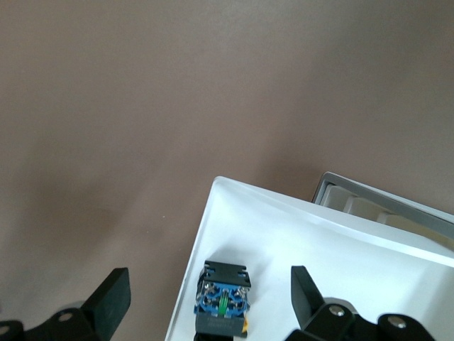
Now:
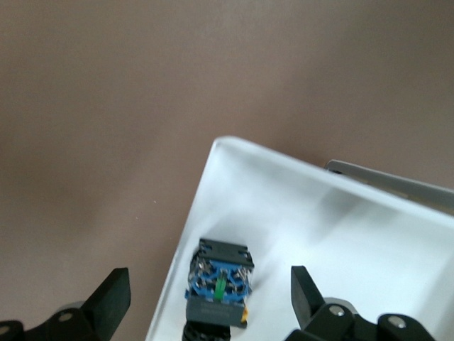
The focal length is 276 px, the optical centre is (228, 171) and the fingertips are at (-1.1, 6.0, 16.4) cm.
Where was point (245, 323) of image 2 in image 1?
[245, 333]
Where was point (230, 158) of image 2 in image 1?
[229, 194]
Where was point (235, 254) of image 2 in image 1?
[235, 275]
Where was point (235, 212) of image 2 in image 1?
[235, 238]
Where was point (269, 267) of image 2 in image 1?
[266, 281]
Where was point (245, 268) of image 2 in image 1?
[244, 288]
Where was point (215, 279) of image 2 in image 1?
[218, 297]
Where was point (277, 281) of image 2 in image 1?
[274, 294]
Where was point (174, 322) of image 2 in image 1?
[185, 333]
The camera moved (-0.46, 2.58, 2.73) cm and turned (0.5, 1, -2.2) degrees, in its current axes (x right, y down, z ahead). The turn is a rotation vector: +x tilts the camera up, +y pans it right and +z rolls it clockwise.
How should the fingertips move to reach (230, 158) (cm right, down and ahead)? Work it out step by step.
Same point in image 1: (229, 194)
Lens distortion: small
Without the rotation = (229, 194) rotated by (-0.5, -1, 2.2) degrees = (223, 196)
Disparity in y = 196 - 158 = 38 px
Pixels from centre = 196 - 171 = 25 px
Depth = (focal length * move down - pixels from centre * move ahead) / disparity = (276 * 2.58 - 25 * 2.73) / 38 = (712.08 - 68.25) / 38 = 643.83 / 38 = 16.9 cm
Right of the camera = (x - centre x) * depth / focal length = (230 - 228) * 16.9 / 276 = 0.1 cm
Down from the camera = (y - centre y) * depth / focal length = (158 - 171) * 16.9 / 276 = -0.8 cm
From the fingertips = (right, down, depth) - fingertips = (0.1, -0.8, 16.9) - (-1.1, 6.0, 16.4) = (1.2, -6.8, 0.5) cm
Would closing now pinch that exact spot? no
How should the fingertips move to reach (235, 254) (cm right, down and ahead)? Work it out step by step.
Same point in image 1: (235, 275)
Lens distortion: small
Without the rotation = (235, 275) rotated by (-0.5, -1, 2.2) degrees = (226, 278)
Disparity in y = 278 - 254 = 24 px
Pixels from centre = 278 - 171 = 107 px
Depth = (focal length * move down - pixels from centre * move ahead) / disparity = (276 * 2.58 - 107 * 2.73) / 24 = (712.08 - 292.11) / 24 = 419.97 / 24 = 17.5 cm
Right of the camera = (x - centre x) * depth / focal length = (235 - 228) * 17.5 / 276 = 0.4 cm
Down from the camera = (y - centre y) * depth / focal length = (254 - 171) * 17.5 / 276 = 5.3 cm
From the fingertips = (right, down, depth) - fingertips = (0.4, 5.3, 17.5) - (-1.1, 6.0, 16.4) = (1.5, -0.7, 1.1) cm
Would closing now pinch that exact spot? maybe
